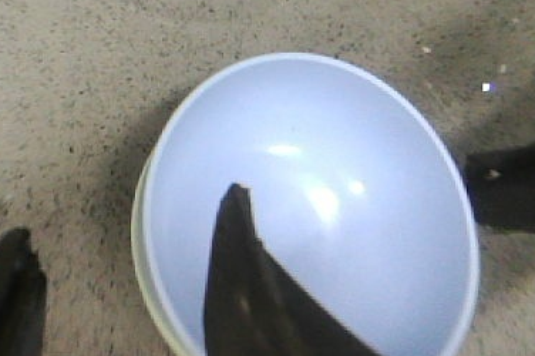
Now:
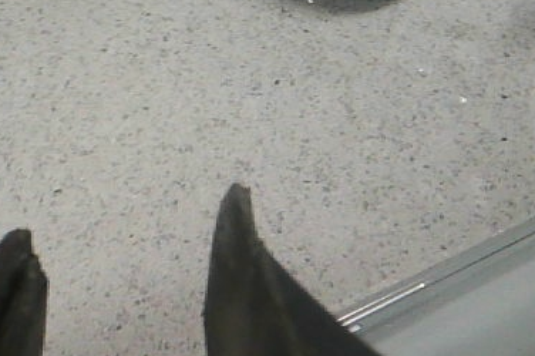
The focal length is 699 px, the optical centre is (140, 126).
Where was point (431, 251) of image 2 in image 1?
out of view
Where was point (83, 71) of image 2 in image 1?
out of view
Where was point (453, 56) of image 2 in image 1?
out of view
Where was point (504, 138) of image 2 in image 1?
out of view
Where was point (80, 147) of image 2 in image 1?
out of view
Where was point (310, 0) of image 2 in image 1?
out of view
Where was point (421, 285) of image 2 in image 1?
out of view
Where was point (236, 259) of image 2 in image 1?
on the gripper
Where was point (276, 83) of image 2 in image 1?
out of view
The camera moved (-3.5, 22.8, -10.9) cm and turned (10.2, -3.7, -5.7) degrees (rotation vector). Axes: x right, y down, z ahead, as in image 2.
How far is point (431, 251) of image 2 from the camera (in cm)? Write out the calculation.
Match in image 1: out of view, so can't triangulate
Estimated depth: about 31.8 cm
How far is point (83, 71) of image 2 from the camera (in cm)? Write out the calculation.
Match in image 1: out of view, so can't triangulate
Estimated depth: about 35.2 cm
